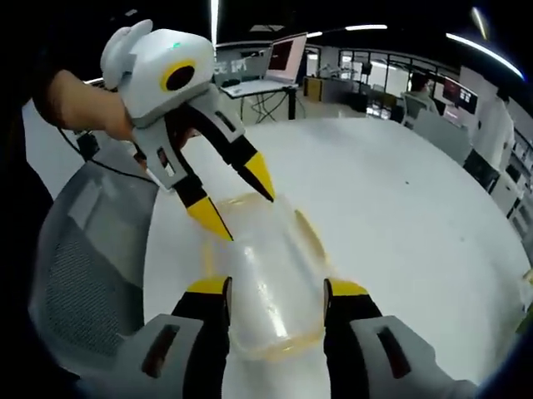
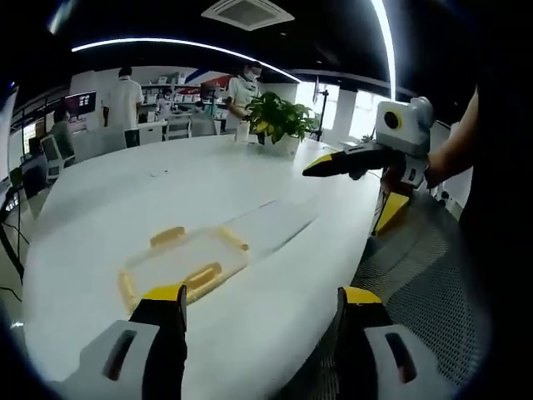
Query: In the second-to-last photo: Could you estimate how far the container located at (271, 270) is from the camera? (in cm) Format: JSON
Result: {"value_cm": 22.2}
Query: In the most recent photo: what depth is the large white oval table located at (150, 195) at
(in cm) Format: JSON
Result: {"value_cm": 37.4}
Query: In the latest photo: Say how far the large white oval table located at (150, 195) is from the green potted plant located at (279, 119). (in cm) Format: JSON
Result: {"value_cm": 66.0}
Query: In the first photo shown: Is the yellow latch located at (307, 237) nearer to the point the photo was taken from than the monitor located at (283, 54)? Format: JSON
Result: {"value": true}
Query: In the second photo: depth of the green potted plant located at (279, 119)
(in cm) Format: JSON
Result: {"value_cm": 77.1}
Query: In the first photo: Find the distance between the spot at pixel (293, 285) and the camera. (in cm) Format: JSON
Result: {"value_cm": 20.6}
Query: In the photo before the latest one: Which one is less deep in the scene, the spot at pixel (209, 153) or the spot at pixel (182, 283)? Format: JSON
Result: {"value": "spot at pixel (182, 283)"}
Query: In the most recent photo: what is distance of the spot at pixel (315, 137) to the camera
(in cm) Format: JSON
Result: {"value_cm": 222.3}
